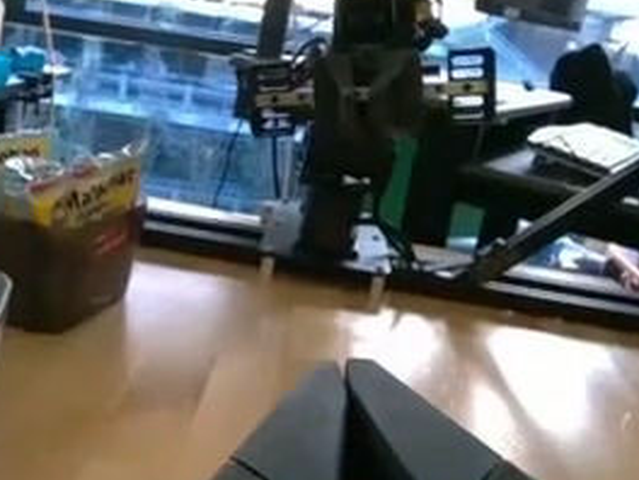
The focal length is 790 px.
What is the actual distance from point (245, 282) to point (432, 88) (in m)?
0.25

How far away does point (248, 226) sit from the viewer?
822 mm

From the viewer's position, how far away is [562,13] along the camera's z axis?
1.26 m

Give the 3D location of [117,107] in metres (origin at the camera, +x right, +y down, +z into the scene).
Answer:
(-0.877, -0.570, 3.351)

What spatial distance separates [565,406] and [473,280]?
0.20 metres

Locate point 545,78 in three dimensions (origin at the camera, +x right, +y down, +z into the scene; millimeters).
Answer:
(655, -468, 2340)

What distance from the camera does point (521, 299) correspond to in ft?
2.56

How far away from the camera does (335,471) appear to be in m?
0.07

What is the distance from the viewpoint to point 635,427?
1.914 ft

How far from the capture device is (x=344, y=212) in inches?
29.56

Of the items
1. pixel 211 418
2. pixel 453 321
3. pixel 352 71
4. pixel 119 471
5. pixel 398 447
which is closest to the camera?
pixel 398 447

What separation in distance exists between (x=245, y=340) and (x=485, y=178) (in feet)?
1.99

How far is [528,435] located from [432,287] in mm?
252

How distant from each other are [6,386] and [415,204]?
0.72 metres

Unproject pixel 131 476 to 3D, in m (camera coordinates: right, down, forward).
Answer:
(-0.100, 0.126, 0.409)

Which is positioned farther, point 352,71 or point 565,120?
point 565,120

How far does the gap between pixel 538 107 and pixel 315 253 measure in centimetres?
74.1

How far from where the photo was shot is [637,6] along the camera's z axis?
313.8 cm

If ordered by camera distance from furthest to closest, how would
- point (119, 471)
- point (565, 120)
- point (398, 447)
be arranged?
1. point (565, 120)
2. point (119, 471)
3. point (398, 447)

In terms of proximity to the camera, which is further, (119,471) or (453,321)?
(453,321)

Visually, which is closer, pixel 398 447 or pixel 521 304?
pixel 398 447

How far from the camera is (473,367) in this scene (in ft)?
2.08

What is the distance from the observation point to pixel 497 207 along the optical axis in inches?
43.96
